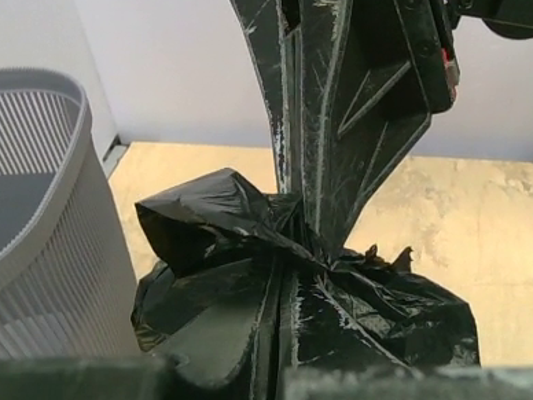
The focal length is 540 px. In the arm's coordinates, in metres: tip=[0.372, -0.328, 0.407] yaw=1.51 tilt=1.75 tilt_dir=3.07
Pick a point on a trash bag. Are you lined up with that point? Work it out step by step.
Trash bag: pixel (368, 297)
Spot straight below the gripper: (285, 256)
Offset right in the picture ~ 0.022 m
Offset up in the picture ~ -0.010 m
Picture right, in the arm's axes = (cos(yaw), sin(yaw)) = (cos(1.51), sin(1.51)) = (0.061, 0.998)
Picture up, in the arm's axes = (-sin(yaw), cos(yaw)) = (-0.998, 0.061)
Move = offset right * picture right + offset up * picture up = 0.022 * (0.061, 0.998) + (-0.010) * (-0.998, 0.061) = (0.011, 0.021) m
New position = tip + move = (0.372, -0.328) + (0.011, 0.021) = (0.383, -0.307) m
Distance to move = sqrt(0.011**2 + 0.021**2) = 0.024 m
Lined up (within 0.02 m)? 0.024 >= 0.02, so no
